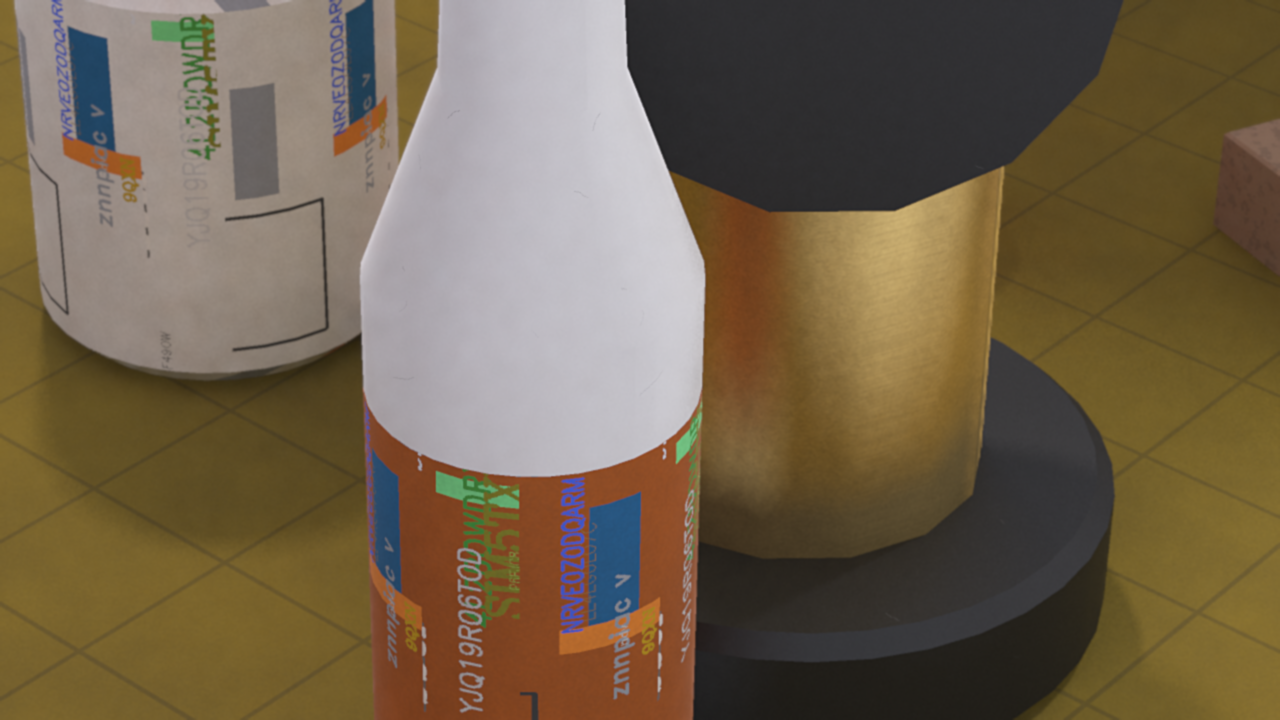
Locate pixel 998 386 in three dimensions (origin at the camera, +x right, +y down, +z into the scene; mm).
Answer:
(78, 6, 774)

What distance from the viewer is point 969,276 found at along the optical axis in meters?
0.70

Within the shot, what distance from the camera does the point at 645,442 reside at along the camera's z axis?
608mm

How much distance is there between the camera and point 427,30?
98.5cm

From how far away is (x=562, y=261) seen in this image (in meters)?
0.59

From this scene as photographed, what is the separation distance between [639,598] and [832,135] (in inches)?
3.65

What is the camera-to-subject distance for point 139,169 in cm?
79.9

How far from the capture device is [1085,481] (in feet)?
2.44

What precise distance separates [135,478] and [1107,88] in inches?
12.12

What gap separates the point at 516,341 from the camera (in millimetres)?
589

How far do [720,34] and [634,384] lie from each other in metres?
0.07

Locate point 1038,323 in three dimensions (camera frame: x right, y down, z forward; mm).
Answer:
(97, -9, 862)

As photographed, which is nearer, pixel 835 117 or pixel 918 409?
pixel 835 117

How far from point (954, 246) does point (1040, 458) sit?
0.08 meters

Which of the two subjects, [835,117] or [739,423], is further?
[739,423]

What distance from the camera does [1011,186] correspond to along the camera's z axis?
36.11 inches

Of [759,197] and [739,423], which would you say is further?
[739,423]

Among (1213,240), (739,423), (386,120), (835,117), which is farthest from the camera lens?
(1213,240)

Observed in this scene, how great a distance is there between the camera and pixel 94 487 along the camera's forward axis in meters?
0.80

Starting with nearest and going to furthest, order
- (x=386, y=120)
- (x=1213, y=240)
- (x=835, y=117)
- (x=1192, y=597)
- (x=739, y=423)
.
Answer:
(x=835, y=117) → (x=739, y=423) → (x=1192, y=597) → (x=386, y=120) → (x=1213, y=240)

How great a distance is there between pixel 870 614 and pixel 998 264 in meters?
0.20

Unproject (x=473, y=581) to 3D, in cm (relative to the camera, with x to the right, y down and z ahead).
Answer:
(-2.9, 3.9, 61.7)
